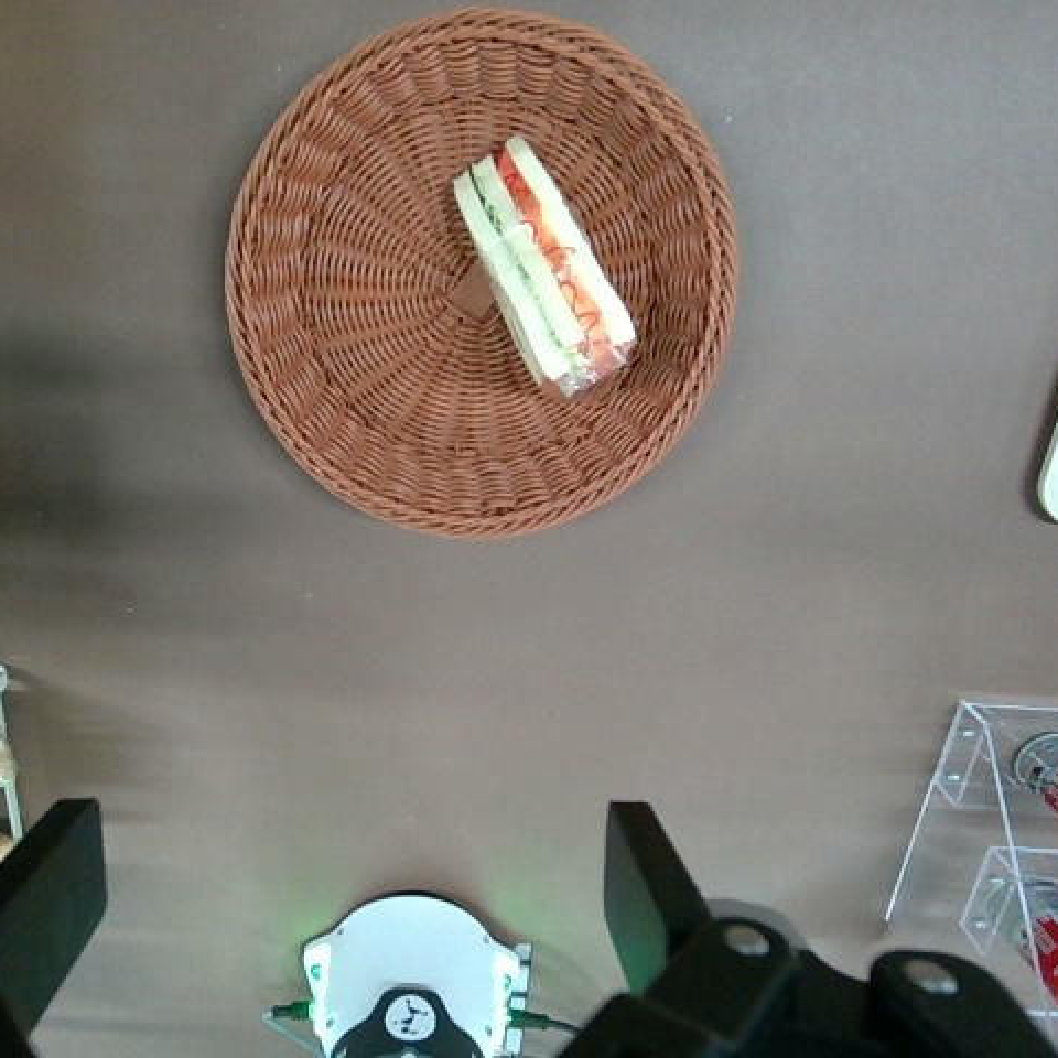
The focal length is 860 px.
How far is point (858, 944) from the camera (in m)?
0.741
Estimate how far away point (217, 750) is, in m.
0.678
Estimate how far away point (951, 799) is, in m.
0.681
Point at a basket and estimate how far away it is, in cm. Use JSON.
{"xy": [386, 375], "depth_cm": 55.2}
